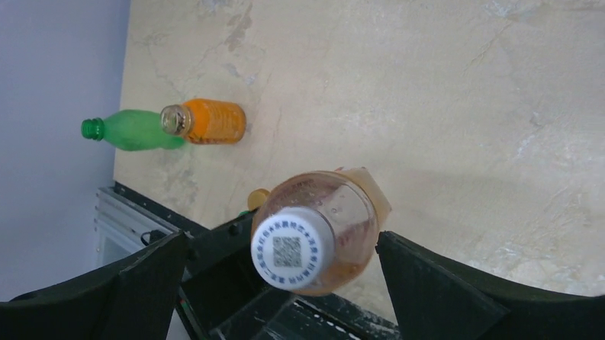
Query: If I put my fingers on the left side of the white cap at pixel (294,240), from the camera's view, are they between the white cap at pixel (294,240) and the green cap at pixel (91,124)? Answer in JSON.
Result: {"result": "yes"}
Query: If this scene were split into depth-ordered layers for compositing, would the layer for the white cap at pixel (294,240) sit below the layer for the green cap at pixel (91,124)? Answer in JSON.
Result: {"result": "no"}
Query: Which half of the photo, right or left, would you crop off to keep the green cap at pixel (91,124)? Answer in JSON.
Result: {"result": "right"}
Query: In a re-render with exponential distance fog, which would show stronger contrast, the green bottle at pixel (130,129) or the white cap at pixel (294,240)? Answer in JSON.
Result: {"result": "the white cap"}
